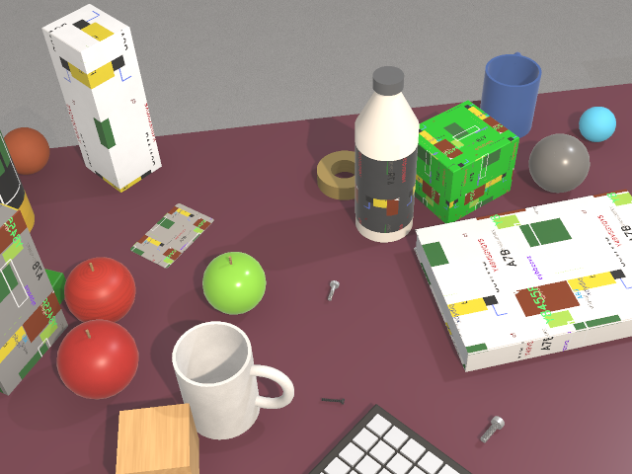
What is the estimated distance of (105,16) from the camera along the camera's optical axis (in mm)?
894

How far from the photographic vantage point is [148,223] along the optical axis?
0.957m

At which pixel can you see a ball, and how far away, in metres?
[559,163], 0.920 metres

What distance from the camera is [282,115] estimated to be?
240.3 cm

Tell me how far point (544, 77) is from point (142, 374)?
1959 millimetres

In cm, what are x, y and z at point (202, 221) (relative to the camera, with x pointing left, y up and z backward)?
(12.9, 1.7, -95.5)

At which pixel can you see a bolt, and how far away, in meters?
(493,428), 0.753 meters

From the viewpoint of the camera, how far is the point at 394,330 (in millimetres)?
841

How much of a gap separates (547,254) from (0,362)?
0.547 metres

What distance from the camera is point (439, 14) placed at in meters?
2.729

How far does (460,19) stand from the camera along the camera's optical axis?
2705 mm

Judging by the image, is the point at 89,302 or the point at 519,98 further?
the point at 519,98

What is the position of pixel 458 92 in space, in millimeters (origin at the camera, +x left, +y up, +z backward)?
(-416, 422, -2444)

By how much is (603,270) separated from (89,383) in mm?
513

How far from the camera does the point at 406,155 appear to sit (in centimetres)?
83.9

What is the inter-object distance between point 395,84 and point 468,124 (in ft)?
0.555

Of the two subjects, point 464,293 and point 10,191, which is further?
point 10,191

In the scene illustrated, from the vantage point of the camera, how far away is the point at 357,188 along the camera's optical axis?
35.06 inches

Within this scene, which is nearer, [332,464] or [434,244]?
[332,464]
